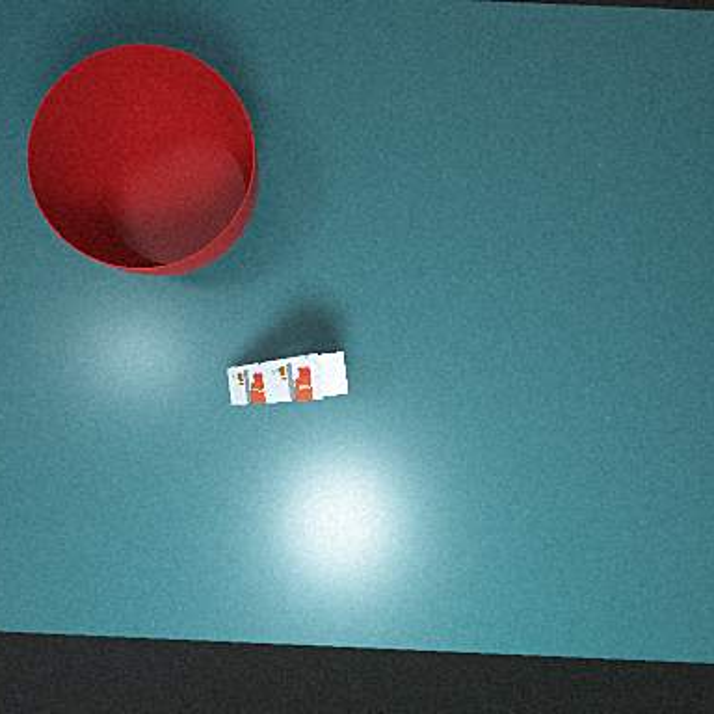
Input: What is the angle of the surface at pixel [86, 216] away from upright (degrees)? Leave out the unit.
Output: 19
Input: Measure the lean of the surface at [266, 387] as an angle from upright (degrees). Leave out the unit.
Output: 43
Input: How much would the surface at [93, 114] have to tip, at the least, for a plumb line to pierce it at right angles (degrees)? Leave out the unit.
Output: 78
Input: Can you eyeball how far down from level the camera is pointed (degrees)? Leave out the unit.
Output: 87
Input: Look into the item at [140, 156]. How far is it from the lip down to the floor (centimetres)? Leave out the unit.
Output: 10.8
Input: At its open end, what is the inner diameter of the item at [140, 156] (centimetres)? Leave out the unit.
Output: 20.9
